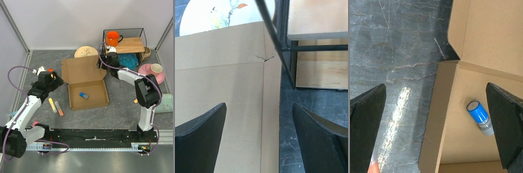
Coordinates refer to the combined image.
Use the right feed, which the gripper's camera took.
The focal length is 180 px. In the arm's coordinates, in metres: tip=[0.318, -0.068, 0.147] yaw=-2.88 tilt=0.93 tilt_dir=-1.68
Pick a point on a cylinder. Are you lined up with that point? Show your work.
Cylinder: at (479, 117)
Going straight down, the gripper lands at: (398, 75)
Offset right in the image: about 0.137 m
Offset up in the image: about -0.077 m
Image right, in the arm's axes = (cos(yaw), sin(yaw)) = (cos(-2.88), sin(-2.88)) = (-0.966, -0.259)
Image up, in the arm's axes = (-sin(yaw), cos(yaw)) = (0.259, -0.966)
Move = offset right * image right + offset up * image up = 0.137 * (-0.966, -0.259) + (-0.077) * (0.259, -0.966) = (-0.152, 0.039) m
Goal = tip + move = (0.318, -0.068) + (-0.152, 0.039) = (0.166, -0.029) m
Length of the move = sqrt((-0.152)^2 + 0.039^2) = 0.157 m
Lined up (within 0.02 m)? 0.157 >= 0.02, so no
